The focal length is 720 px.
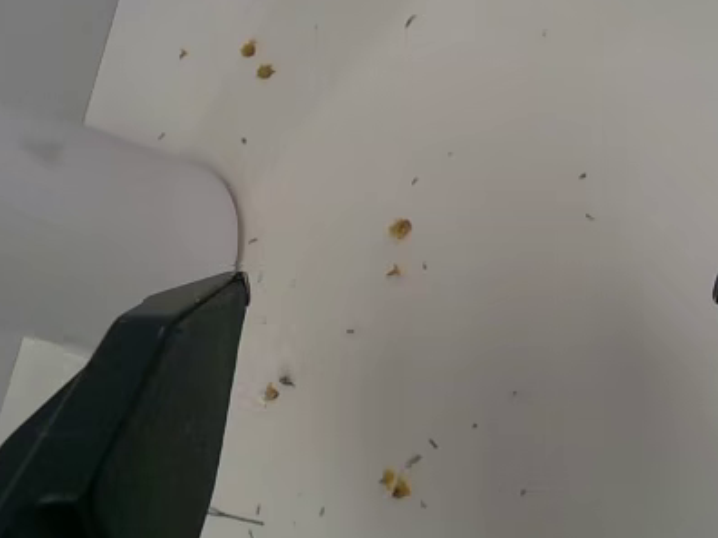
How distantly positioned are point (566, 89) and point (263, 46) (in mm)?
140

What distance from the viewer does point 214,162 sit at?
11.71 inches

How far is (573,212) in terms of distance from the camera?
204mm

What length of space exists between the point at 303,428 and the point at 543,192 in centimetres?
10.8

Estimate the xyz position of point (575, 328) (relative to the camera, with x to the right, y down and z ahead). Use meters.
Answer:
(0.060, 0.017, 0.194)

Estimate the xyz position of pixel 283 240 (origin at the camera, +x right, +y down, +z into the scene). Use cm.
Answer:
(-2.7, -1.1, 26.4)

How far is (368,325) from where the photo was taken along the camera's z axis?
0.769ft

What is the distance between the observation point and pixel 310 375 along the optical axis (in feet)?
0.80

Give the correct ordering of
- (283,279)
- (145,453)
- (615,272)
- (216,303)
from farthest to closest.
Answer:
(283,279), (615,272), (216,303), (145,453)

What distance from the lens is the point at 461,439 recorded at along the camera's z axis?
0.678 feet

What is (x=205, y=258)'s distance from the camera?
0.25 m

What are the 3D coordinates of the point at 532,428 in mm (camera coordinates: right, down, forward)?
(48, 44, 195)

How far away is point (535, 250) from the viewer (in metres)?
0.21

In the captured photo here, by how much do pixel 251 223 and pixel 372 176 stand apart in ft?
0.18

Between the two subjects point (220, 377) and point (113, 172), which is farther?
point (113, 172)

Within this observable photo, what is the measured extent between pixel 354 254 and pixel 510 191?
0.06m

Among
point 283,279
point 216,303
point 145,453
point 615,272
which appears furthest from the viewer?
point 283,279

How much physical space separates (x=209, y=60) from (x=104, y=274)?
0.14 m

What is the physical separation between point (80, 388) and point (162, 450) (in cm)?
1.0

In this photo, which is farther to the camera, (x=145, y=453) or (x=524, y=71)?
(x=524, y=71)

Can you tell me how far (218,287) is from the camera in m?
0.10

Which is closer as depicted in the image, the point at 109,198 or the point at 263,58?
the point at 109,198

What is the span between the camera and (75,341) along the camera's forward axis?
0.794 feet
